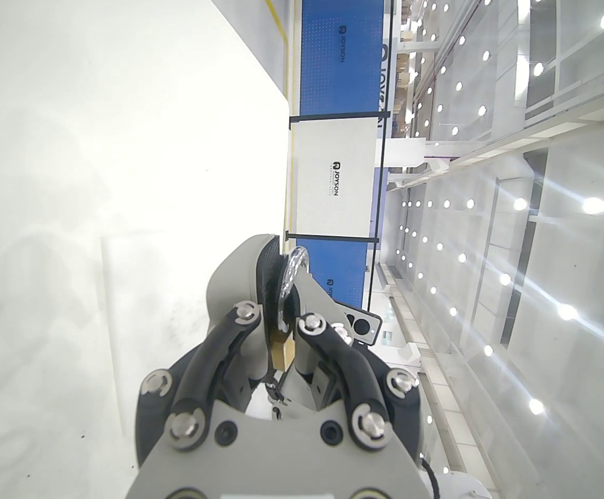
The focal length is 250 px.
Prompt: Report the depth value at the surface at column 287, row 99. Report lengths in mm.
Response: 2805 millimeters

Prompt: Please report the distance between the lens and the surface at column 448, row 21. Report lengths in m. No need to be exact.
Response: 4.91 meters

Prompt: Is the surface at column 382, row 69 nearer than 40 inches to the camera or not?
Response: no

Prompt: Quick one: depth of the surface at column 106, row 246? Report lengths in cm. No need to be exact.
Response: 19 centimeters

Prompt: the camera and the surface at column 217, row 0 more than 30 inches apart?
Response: yes

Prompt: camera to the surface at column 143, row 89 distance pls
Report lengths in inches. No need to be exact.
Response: 8 inches

